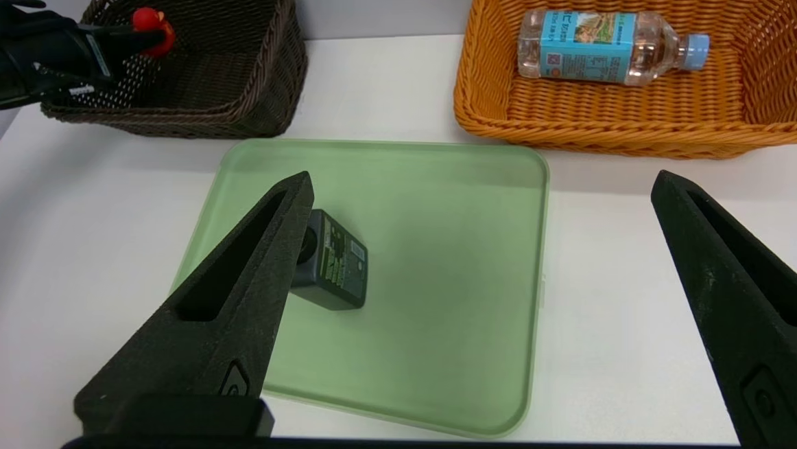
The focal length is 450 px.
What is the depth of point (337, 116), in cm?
53.9
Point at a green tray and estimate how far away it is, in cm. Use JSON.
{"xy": [419, 360], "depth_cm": 39.5}
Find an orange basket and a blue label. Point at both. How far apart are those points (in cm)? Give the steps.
Orange basket: pixel (763, 97), depth ≈ 39.7 cm
Blue label: pixel (586, 41), depth ≈ 41.8 cm
Gap across the image ≈ 16.3 cm
Depth gap = 41.8 - 39.7 = 2.1 cm
Distance = sqrt(gap across the image^2 + depth gap^2) = sqrt(16.3^2 + 2.1^2) = 16.4 cm
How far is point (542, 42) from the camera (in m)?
0.429
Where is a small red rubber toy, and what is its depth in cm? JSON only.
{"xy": [147, 20], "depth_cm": 48.6}
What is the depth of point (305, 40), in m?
0.609
